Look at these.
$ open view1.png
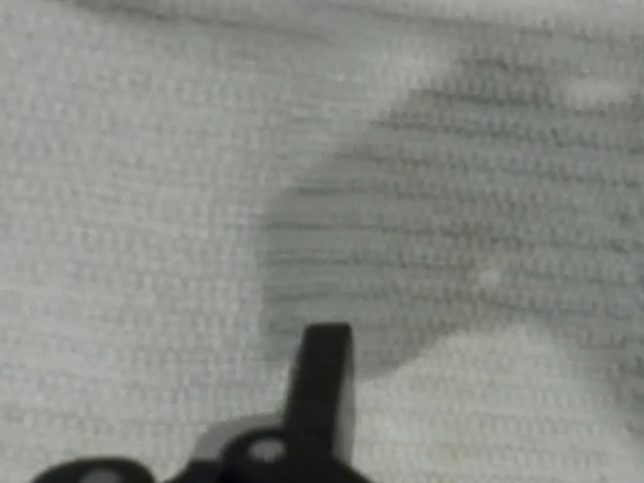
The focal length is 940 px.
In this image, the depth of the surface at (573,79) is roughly 16.4 cm.
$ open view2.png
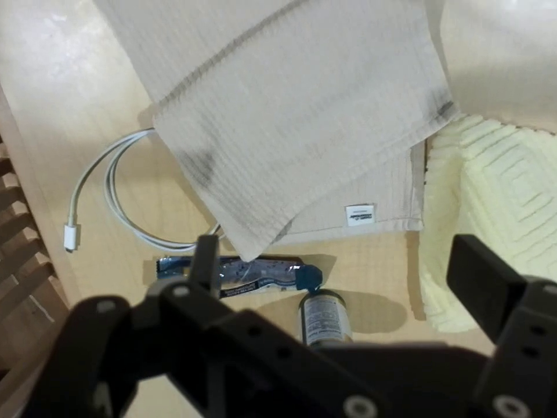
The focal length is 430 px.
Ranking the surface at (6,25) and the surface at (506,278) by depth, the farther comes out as the surface at (6,25).
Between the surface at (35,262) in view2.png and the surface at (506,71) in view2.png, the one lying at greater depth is the surface at (35,262) in view2.png.
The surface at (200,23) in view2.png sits 32.8 cm from the camera.
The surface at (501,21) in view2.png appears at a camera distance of 33.3 cm.
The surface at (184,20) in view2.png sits 32.8 cm from the camera.
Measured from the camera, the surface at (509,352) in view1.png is 16.9 cm away.
